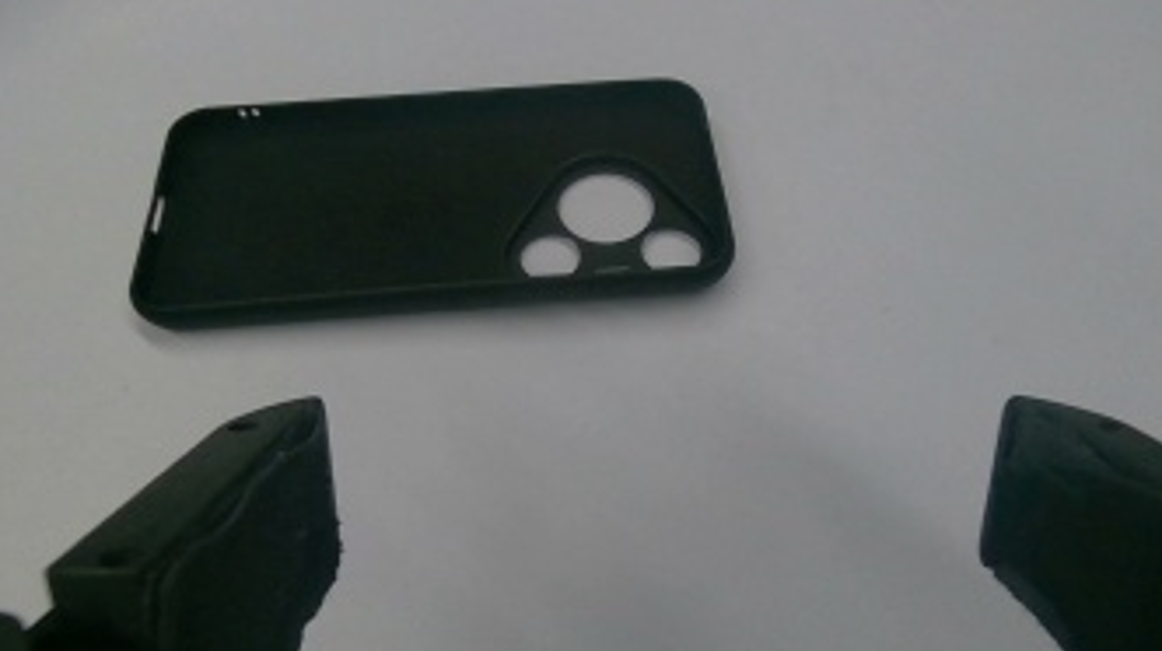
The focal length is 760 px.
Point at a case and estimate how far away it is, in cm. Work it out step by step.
Location: (379, 197)
Opposite edges: (146, 221), (719, 180)
Apparent span = sqrt((719 - 146)**2 + (221 - 180)**2) = 574 px
Physical span ~ 17.0 cm
Distance = focal length * physical span / apparent span = 760 * 17.0 / 574 = 22.5 cm
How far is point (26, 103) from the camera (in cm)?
24.7
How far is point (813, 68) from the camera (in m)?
0.257
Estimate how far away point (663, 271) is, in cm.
21.0
